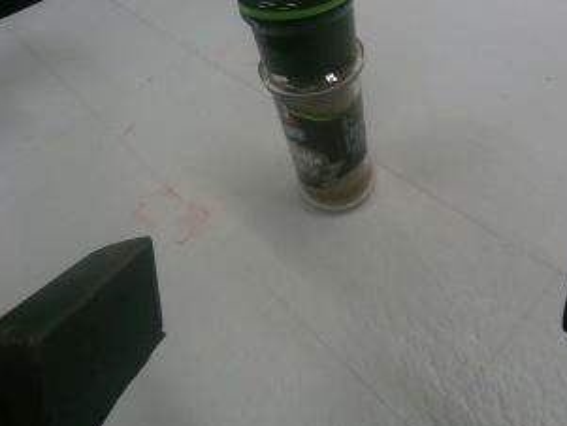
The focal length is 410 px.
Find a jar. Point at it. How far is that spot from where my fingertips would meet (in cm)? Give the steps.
Where the fingertips would meet: at (355, 249), depth ≈ 11.2 cm
Jar: at (315, 104), depth ≈ 15.6 cm
Ahead = object depth - fingertip depth = 15.6 - 11.2 = 4.4 cm
Right of the fingertips ≈ -1.2 cm
Down from the fingertips ≈ -5.3 cm
Straight-line distance = √(ahead² + right² + down²) = √(4.4² + (-1.2)² + (-5.3)²) = 7.0 cm
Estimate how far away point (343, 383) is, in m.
0.164
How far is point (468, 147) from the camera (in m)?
0.226
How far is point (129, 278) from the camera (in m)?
0.076
